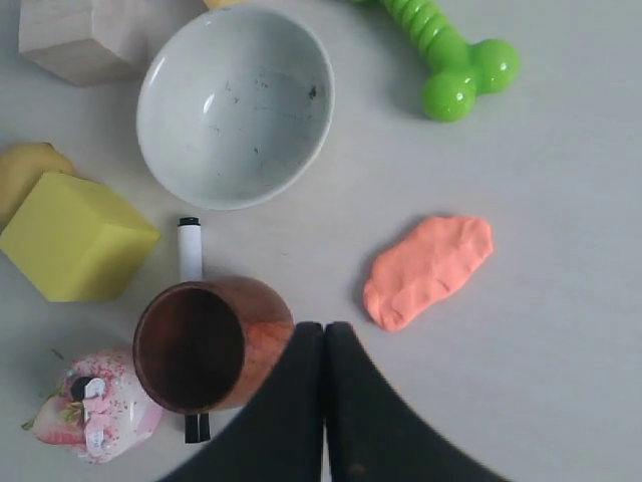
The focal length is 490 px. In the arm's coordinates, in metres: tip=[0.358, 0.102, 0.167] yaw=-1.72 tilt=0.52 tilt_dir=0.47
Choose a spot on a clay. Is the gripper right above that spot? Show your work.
Clay: at (422, 270)
Spot straight below the gripper: (410, 298)
Error right in the image ≈ 0.007 m
Error up in the image ≈ 0.016 m
Image right, in the arm's axes = (cos(yaw), sin(yaw)) = (cos(-1.72), sin(-1.72)) = (-0.149, -0.989)
Image up, in the arm's axes = (-sin(yaw), cos(yaw)) = (0.989, -0.149)
Move = error right · image right + error up · image up = 0.007 · (-0.149, -0.989) + 0.016 · (0.989, -0.149) = (0.015, -0.009) m
Goal = tip + move = (0.358, 0.102) + (0.015, -0.009) = (0.373, 0.093) m
Length of the move = √(0.015² + (-0.009)²) = 0.017 m
Lined up (within 0.02 m)? 0.017 < 0.02, so yes
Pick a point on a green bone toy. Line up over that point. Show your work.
Green bone toy: at (466, 70)
Spot straight below the gripper: (410, 298)
Error right in the image ≈ 0.031 m
Error up in the image ≈ 0.132 m
Image right, in the arm's axes = (cos(yaw), sin(yaw)) = (cos(-1.72), sin(-1.72)) = (-0.149, -0.989)
Image up, in the arm's axes = (-sin(yaw), cos(yaw)) = (0.989, -0.149)
Move = error right · image right + error up · image up = 0.031 · (-0.149, -0.989) + 0.132 · (0.989, -0.149) = (0.126, -0.050) m
Goal = tip + move = (0.358, 0.102) + (0.126, -0.050) = (0.484, 0.052) m
Length of the move = √(0.126² + (-0.050)²) = 0.136 m
Already lined up (within 0.02 m)? 0.136 ≥ 0.02, so no
